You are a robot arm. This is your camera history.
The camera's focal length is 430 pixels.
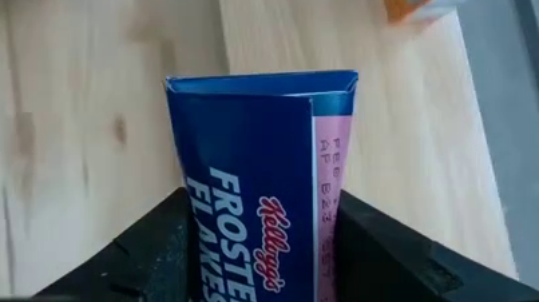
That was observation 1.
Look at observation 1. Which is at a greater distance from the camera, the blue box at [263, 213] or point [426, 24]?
point [426, 24]
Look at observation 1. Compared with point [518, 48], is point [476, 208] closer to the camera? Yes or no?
yes
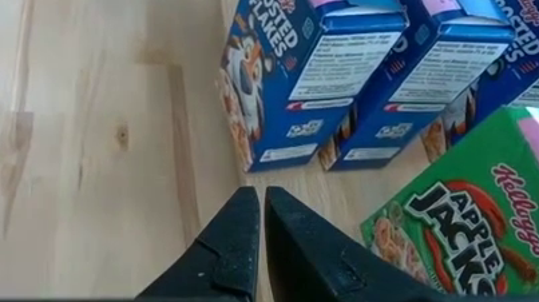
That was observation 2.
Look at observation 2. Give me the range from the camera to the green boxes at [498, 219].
17.0cm
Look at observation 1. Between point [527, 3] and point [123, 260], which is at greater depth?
point [527, 3]
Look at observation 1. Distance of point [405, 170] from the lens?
33.0cm
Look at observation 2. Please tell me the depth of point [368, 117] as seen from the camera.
22.8cm
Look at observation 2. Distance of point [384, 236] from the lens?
23.9cm
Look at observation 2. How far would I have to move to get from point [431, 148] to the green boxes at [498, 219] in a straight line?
13.8cm
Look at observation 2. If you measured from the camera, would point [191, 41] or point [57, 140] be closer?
point [57, 140]
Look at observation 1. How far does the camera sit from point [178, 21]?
33.9cm
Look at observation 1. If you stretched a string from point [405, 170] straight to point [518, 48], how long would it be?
143.3cm
